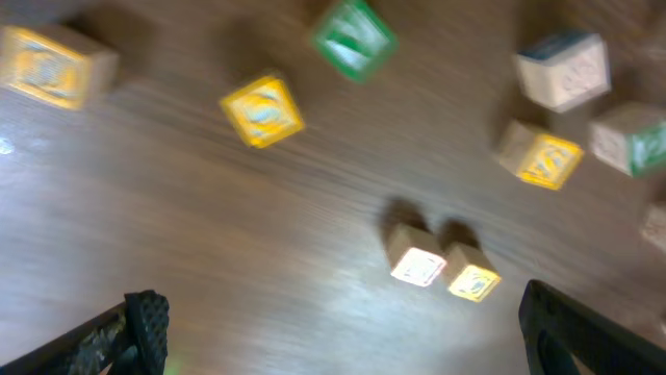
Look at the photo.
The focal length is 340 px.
In the tool frame, what is the left/right and up/down move toward the yellow cube at 260,108, in centimeters?
Answer: 3.9 cm to the left, 3.0 cm up.
Is the gripper going to be short of the yellow cube at 260,108 even after moving 6 cm in the direction it points?
Answer: Yes.
